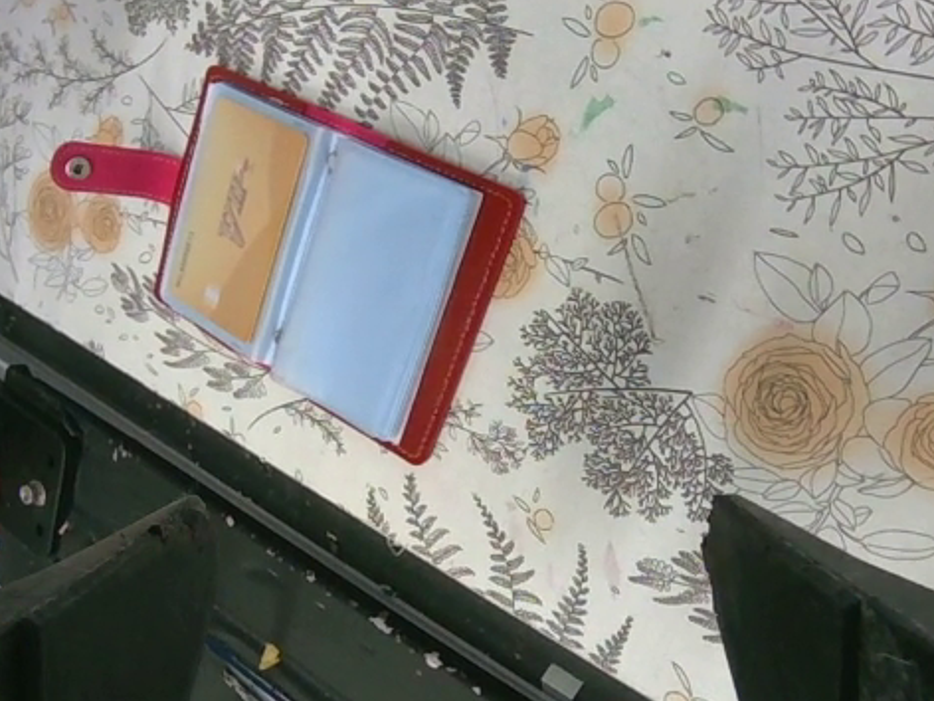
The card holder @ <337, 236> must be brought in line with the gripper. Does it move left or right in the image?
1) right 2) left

1)

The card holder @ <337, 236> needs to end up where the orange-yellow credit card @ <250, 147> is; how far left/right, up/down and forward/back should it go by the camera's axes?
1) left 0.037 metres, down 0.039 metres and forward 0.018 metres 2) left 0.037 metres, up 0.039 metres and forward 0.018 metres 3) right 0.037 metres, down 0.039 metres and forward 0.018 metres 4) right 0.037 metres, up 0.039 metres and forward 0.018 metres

2)

